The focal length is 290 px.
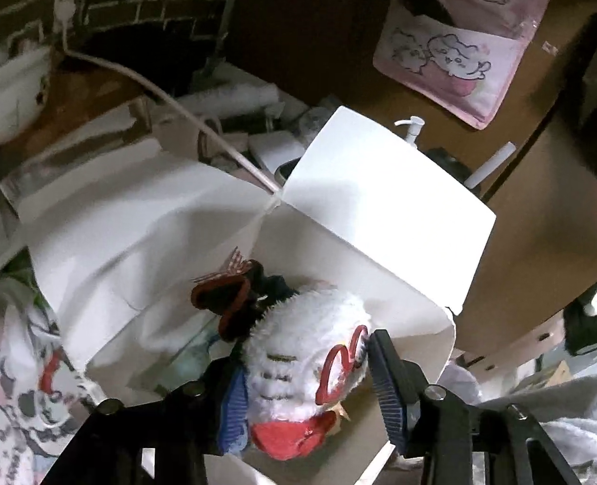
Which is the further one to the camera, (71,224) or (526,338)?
(526,338)

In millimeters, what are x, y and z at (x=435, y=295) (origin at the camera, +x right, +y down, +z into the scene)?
(88, 33, 172)

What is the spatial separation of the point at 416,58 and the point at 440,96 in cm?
6.4

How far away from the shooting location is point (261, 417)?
3.86 inches

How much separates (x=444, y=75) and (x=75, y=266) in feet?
1.339

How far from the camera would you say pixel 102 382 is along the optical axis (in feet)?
0.344

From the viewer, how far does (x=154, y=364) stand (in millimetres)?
167

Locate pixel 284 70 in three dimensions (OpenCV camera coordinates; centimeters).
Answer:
(-2.8, -31.8, 47.2)

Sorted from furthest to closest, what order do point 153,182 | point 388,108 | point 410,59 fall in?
point 388,108 > point 410,59 > point 153,182

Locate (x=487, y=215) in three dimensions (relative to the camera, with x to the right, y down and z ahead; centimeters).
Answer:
(12.2, -1.9, 16.0)

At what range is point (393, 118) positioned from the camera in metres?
0.403

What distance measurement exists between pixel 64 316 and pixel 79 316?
14mm

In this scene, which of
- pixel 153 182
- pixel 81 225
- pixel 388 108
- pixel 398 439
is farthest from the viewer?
pixel 388 108

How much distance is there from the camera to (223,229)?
0.158 meters

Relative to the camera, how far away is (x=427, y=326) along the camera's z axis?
186 millimetres

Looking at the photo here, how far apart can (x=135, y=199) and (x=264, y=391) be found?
139 millimetres

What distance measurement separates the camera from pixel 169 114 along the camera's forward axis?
0.271m

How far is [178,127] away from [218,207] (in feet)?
0.573

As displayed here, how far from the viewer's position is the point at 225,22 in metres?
0.509

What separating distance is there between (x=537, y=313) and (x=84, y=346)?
771mm

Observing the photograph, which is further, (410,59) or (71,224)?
(410,59)

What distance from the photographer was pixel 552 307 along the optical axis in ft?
1.521

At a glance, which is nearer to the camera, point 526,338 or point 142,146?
point 142,146
